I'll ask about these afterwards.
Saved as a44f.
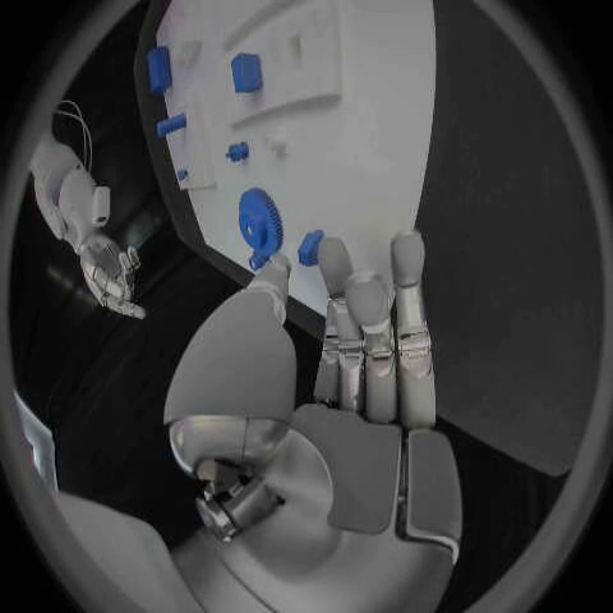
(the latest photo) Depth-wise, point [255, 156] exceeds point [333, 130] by 0.044 m.
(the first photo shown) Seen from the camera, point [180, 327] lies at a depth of 0.671 m.
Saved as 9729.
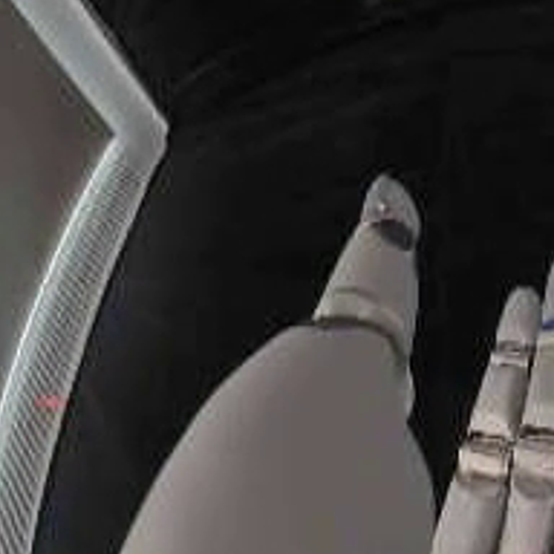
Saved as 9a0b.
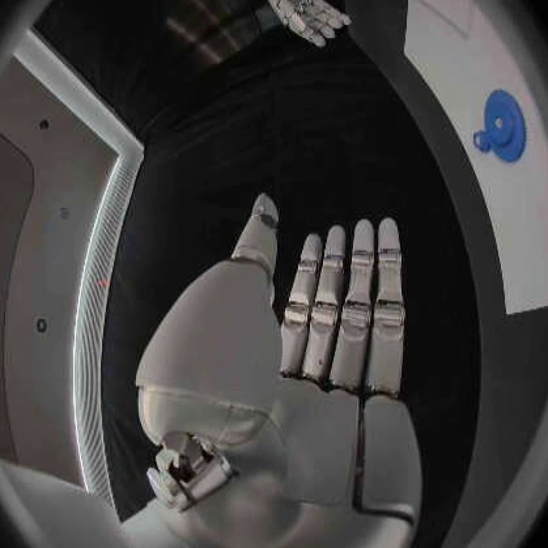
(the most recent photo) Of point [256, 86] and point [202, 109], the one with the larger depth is point [202, 109].
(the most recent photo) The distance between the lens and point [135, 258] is 0.874 m.
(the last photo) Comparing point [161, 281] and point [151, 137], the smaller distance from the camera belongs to point [161, 281].
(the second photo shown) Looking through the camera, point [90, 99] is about 1.667 m away.
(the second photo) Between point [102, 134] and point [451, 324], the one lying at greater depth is point [102, 134].
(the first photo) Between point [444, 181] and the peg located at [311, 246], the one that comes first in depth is point [444, 181].
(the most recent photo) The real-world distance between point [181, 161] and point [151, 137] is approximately 0.890 m.
